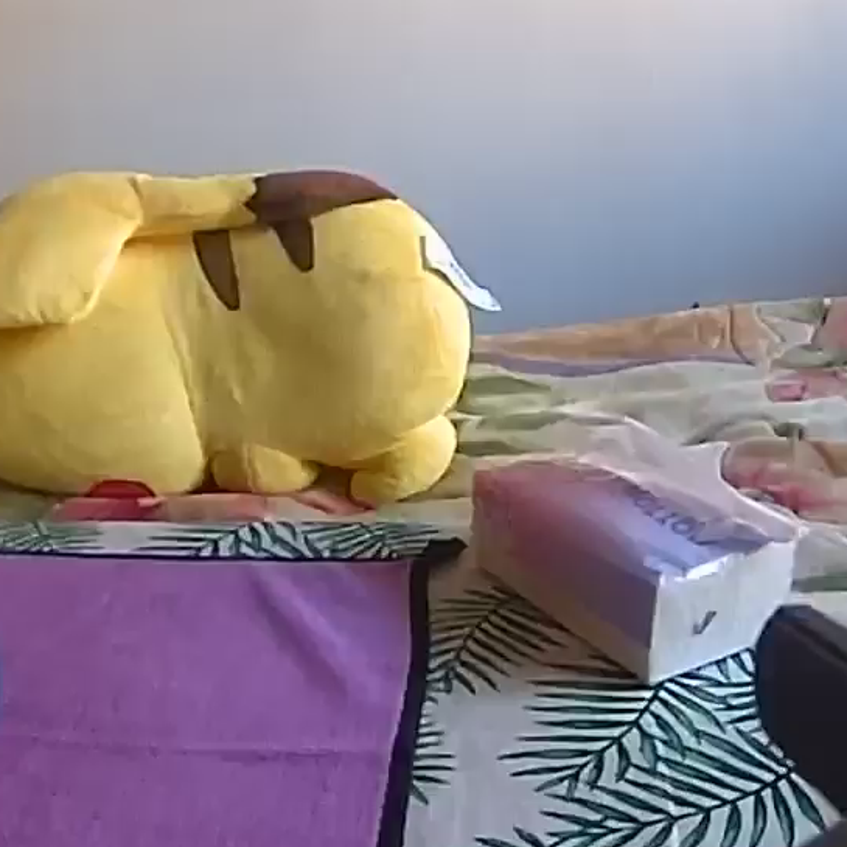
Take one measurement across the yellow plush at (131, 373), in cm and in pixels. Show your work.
Actual size ≈ 21.3 cm
Opposite edges: (127, 175), (134, 481)
Size in pixels = √((134 − 127)² + (481 − 175)²) = 306 px
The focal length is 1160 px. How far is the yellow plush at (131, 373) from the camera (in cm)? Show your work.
Depth = focal length × actual size ÷ size in pixels = 1160 × 21.3 ÷ 306 = 80.7 cm
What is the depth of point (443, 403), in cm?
77.4
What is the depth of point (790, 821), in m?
0.381
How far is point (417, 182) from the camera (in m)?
1.756
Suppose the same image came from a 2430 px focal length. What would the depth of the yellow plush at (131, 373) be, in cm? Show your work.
Depth = focal length × actual size ÷ size in pixels = 2430 × 21.3 ÷ 306 = 169.1 cm
